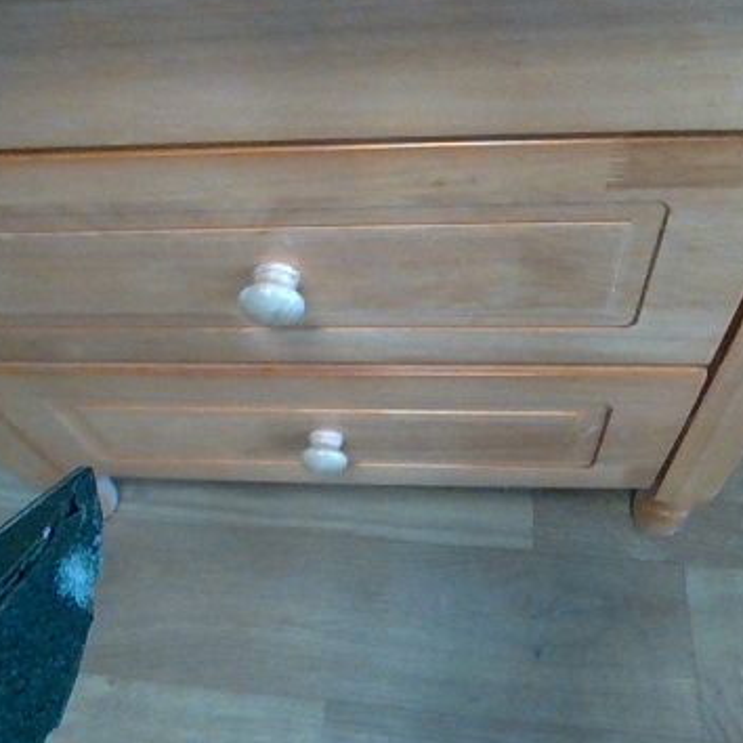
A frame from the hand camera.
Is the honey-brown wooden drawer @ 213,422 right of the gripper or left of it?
left
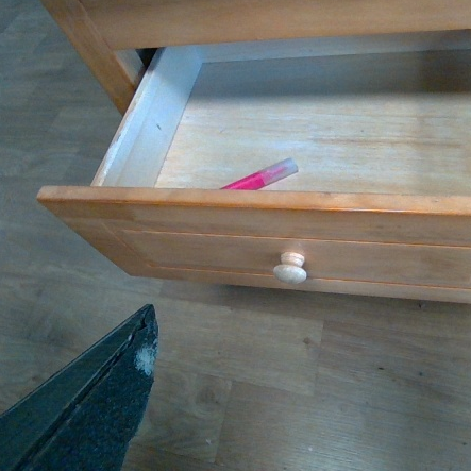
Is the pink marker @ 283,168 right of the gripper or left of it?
left
